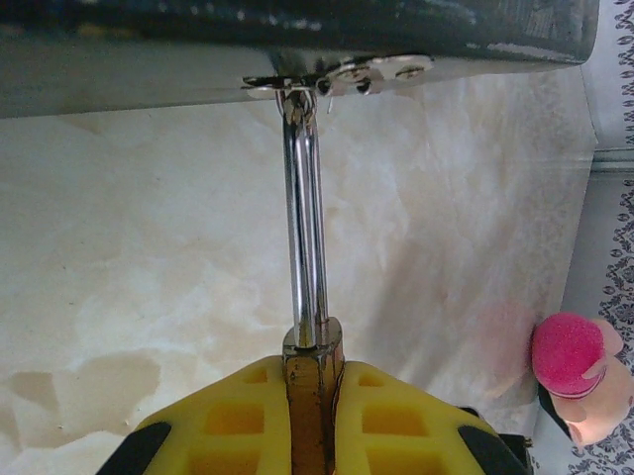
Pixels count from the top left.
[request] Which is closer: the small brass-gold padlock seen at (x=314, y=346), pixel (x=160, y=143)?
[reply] The closer one is the small brass-gold padlock seen at (x=314, y=346).
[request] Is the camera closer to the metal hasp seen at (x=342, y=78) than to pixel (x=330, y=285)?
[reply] yes
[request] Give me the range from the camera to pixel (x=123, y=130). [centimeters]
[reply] Roughly 10.8cm from the viewpoint.
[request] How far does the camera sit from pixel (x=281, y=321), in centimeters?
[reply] 16.1cm.
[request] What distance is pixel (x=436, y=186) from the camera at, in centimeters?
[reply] 24.2cm.
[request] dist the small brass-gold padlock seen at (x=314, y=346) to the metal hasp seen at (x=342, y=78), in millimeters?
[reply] My estimate is 51mm.
